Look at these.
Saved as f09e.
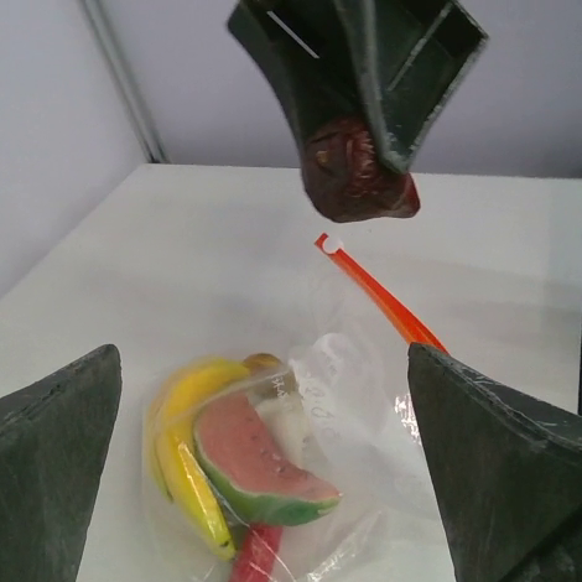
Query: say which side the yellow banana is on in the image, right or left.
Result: left
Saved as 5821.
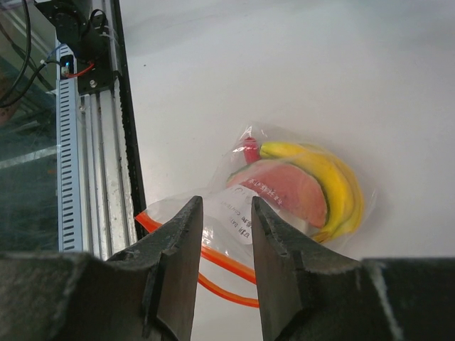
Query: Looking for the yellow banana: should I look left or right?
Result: right
